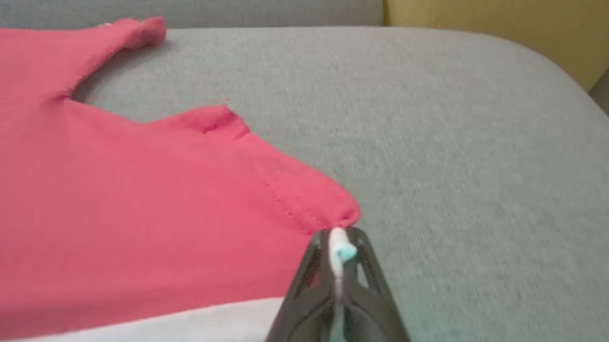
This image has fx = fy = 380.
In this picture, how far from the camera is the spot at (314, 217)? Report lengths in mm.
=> 162 millimeters.
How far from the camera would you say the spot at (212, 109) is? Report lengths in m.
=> 0.214 meters.
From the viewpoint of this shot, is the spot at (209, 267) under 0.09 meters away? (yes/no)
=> No.
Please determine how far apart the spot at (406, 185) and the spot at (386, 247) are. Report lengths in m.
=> 0.043 meters.
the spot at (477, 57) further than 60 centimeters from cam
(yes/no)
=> No.
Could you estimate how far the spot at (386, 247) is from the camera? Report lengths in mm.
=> 181 millimeters.
